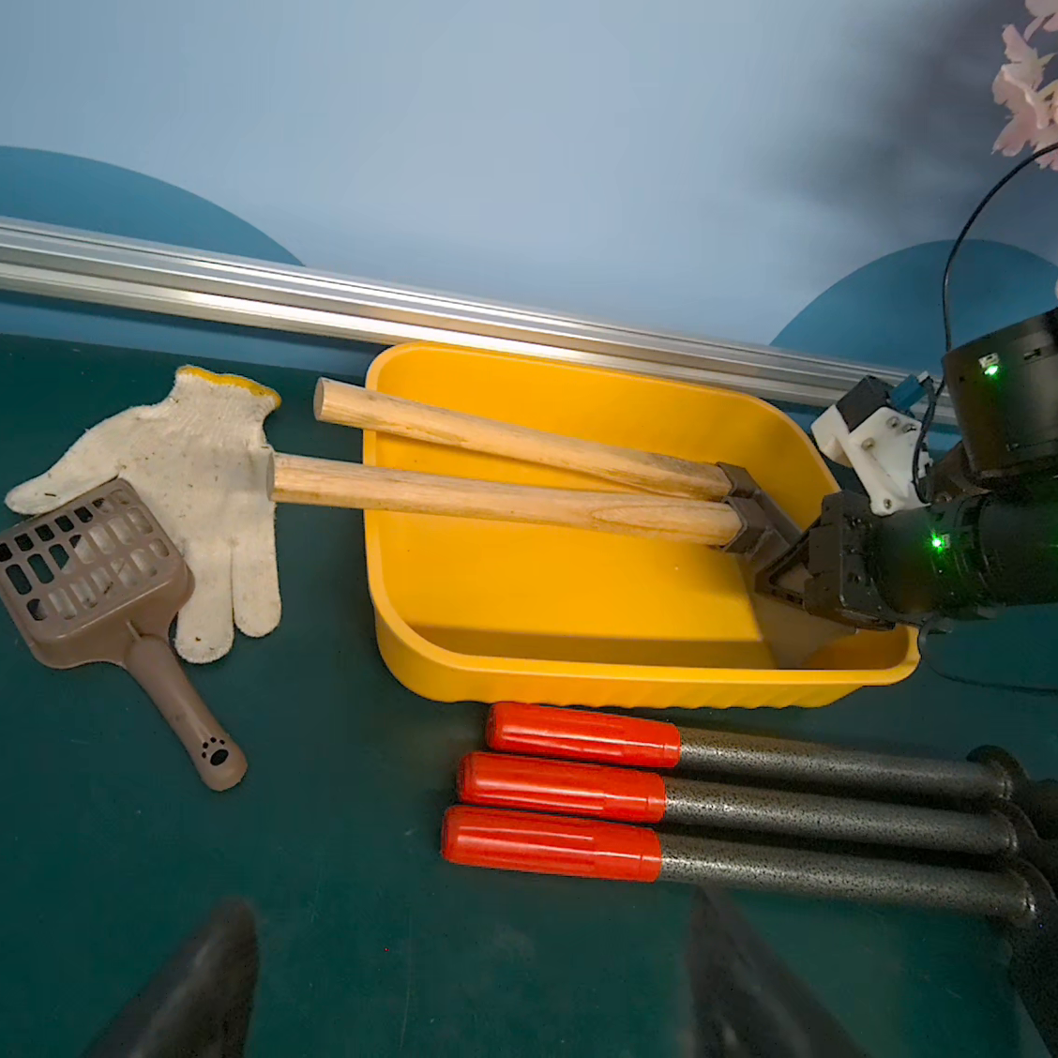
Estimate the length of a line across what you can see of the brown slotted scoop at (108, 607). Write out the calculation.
True size ≈ 17.1 cm
Edges: (53, 510), (211, 788)
Apparent size = sqrt((211 - 53)^2 + (788 - 510)^2) = 320 px
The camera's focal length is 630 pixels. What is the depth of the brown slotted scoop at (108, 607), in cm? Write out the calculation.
Depth = focal length * true size / apparent size = 630 * 17.1 / 320 = 33.7 cm
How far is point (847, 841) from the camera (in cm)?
36.6
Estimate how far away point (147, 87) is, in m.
0.36
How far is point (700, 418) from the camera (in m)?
0.51
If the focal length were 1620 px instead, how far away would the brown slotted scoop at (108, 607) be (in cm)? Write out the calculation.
Depth = focal length * true size / apparent size = 1620 * 17.1 / 320 = 86.6 cm
